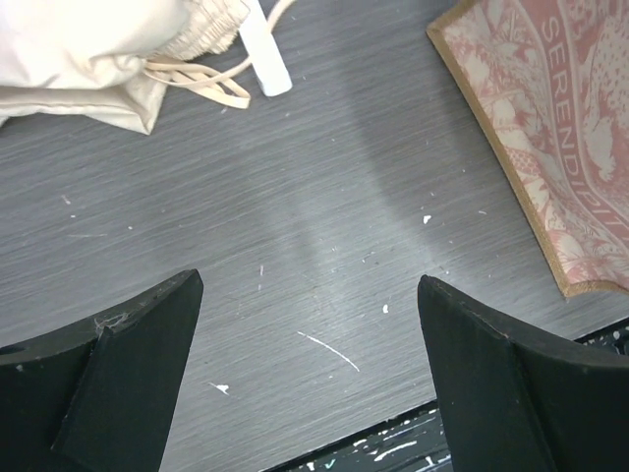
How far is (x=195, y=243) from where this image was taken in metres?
0.39

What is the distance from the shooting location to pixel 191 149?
39.1 centimetres

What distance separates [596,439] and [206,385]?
389mm

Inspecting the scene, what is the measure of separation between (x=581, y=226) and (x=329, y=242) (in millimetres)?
264

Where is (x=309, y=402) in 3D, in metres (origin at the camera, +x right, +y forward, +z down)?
(-0.006, 0.408, 0.175)

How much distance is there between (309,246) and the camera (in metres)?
0.41

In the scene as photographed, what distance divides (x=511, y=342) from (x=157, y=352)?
3.60 inches

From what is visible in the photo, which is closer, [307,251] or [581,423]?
[581,423]

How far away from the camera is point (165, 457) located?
393 mm

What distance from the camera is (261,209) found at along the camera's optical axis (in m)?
0.40

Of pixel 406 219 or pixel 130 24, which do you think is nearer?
pixel 130 24

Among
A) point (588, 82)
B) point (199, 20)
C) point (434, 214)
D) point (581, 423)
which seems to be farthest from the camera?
point (434, 214)

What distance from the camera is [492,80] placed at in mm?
401

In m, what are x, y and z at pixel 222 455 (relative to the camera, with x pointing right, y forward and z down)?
(-0.096, 0.399, 0.228)

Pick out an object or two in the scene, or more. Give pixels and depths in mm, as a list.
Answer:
- beige garment (88,60): 295 mm

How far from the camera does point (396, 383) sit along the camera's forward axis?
418 millimetres

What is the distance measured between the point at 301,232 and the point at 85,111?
0.23m

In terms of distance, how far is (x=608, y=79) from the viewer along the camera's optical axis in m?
0.26
